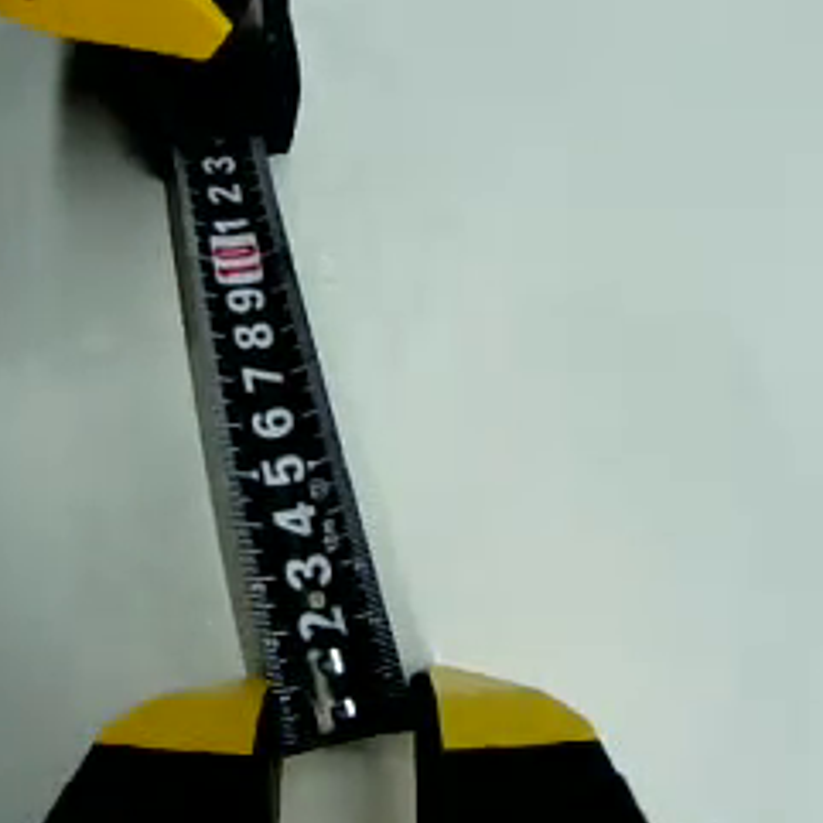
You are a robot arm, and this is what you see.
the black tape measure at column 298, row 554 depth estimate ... 12 centimetres
